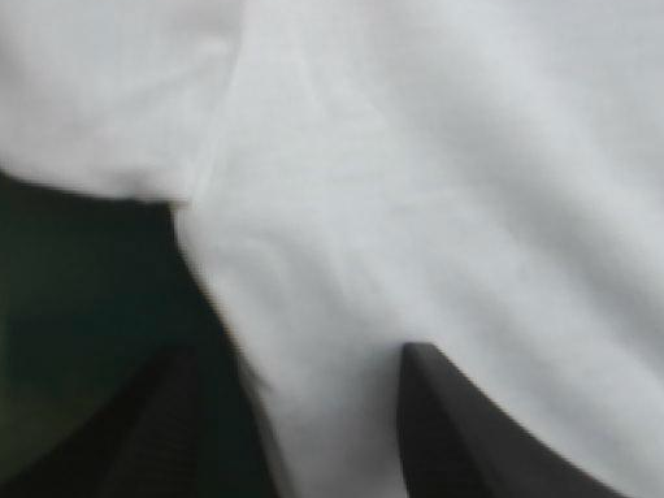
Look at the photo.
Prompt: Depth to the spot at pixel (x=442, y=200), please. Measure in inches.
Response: It's 4.9in away.

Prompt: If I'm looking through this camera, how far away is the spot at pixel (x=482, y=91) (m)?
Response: The depth is 0.122m.

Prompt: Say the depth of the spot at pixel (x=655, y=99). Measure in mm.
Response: About 126mm.

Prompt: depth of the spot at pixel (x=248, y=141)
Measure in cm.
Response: Approximately 11.7cm.

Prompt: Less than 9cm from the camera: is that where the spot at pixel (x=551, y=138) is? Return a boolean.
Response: False

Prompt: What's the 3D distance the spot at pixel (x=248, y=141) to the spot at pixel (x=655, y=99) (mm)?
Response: roughly 78mm

